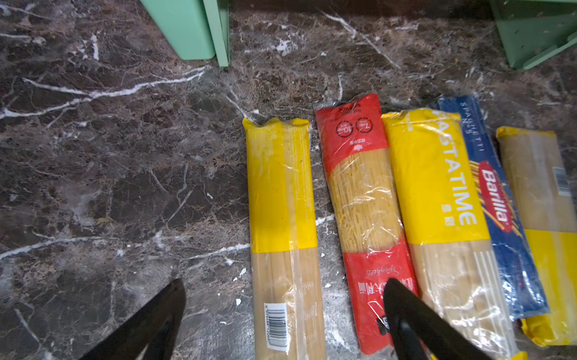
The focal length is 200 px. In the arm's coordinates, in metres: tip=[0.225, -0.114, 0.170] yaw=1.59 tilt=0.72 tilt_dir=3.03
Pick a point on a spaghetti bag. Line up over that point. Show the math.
Spaghetti bag: pixel (289, 324)
Going straight down, the gripper lands at: (267, 255)
Offset right in the image ≈ 0.023 m
Offset up in the image ≈ -0.060 m
Image right, in the arm's axes = (cos(yaw), sin(yaw)) = (cos(1.59), sin(1.59)) = (-0.019, 1.000)
Image up, in the arm's axes = (-sin(yaw), cos(yaw)) = (-1.000, -0.019)
Move = offset right × image right + offset up × image up = 0.023 × (-0.019, 1.000) + (-0.060) × (-1.000, -0.019) = (0.060, 0.024) m
New position = tip + move = (0.225, -0.114) + (0.060, 0.024) = (0.285, -0.090) m
Length of the move = √(0.060² + 0.024²) = 0.065 m
Lined up before moving (within 0.02 m)? 0.065 ≥ 0.02, so no
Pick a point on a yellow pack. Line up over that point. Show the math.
Yellow pack: pixel (423, 131)
Going straight down, the gripper lands at: (267, 255)
Offset right in the image ≈ 0.179 m
Offset up in the image ≈ 0.128 m
Image right, in the arm's axes = (cos(yaw), sin(yaw)) = (cos(1.59), sin(1.59)) = (-0.019, 1.000)
Image up, in the arm's axes = (-sin(yaw), cos(yaw)) = (-1.000, -0.019)
Move = offset right × image right + offset up × image up = 0.179 × (-0.019, 1.000) + 0.128 × (-1.000, -0.019) = (-0.131, 0.177) m
New position = tip + move = (0.225, -0.114) + (-0.131, 0.177) = (0.094, 0.063) m
Length of the move = √((-0.131)² + 0.177²) = 0.220 m
Lined up before moving (within 0.02 m)? 0.220 ≥ 0.02, so no
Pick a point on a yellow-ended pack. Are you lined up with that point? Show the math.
Yellow-ended pack: pixel (441, 210)
Going straight down, the gripper lands at: (267, 255)
Offset right in the image ≈ 0.188 m
Offset up in the image ≈ 0.042 m
Image right, in the arm's axes = (cos(yaw), sin(yaw)) = (cos(1.59), sin(1.59)) = (-0.019, 1.000)
Image up, in the arm's axes = (-sin(yaw), cos(yaw)) = (-1.000, -0.019)
Move = offset right × image right + offset up × image up = 0.188 × (-0.019, 1.000) + 0.042 × (-1.000, -0.019) = (-0.046, 0.187) m
New position = tip + move = (0.225, -0.114) + (-0.046, 0.187) = (0.179, 0.073) m
Length of the move = √((-0.046)² + 0.187²) = 0.193 m
Lined up (within 0.02 m)? 0.193 ≥ 0.02, so no
